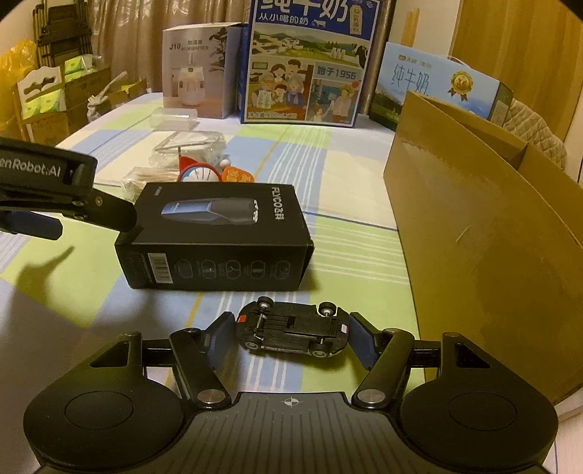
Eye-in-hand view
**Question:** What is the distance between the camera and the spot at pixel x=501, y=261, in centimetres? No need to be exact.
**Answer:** 10 centimetres

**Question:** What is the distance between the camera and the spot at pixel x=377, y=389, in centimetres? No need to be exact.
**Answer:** 6 centimetres

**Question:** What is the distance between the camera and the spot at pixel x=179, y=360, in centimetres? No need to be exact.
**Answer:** 7 centimetres

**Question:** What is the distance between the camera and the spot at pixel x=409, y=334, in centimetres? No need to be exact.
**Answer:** 9 centimetres

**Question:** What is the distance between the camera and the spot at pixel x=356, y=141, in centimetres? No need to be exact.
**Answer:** 43 centimetres

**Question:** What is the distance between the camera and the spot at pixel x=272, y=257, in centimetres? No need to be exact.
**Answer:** 17 centimetres

